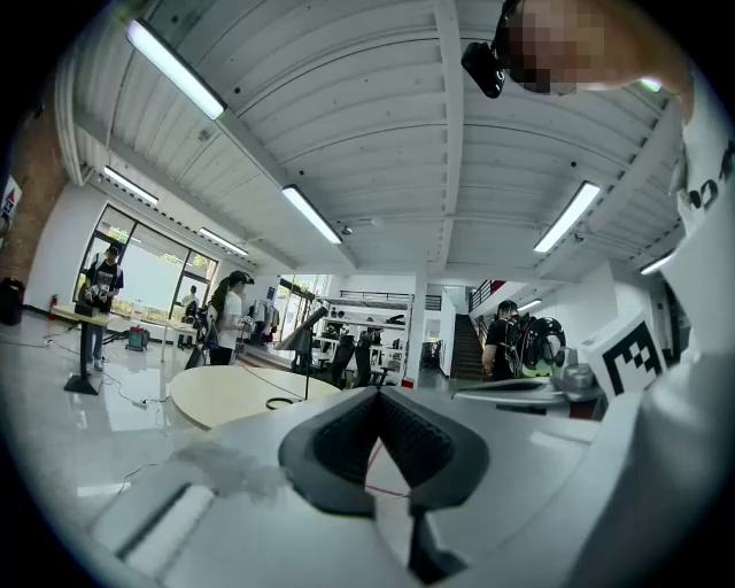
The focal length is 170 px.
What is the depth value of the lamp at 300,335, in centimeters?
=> The depth is 70.8 cm.
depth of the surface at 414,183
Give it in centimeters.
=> Estimated at 150.0 cm.
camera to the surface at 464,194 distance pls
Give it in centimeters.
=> The depth is 149.0 cm.
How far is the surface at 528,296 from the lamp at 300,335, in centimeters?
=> I'd say 507.8 cm.
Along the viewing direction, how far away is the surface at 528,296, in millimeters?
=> About 3448 mm.
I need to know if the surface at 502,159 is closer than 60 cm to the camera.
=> No.
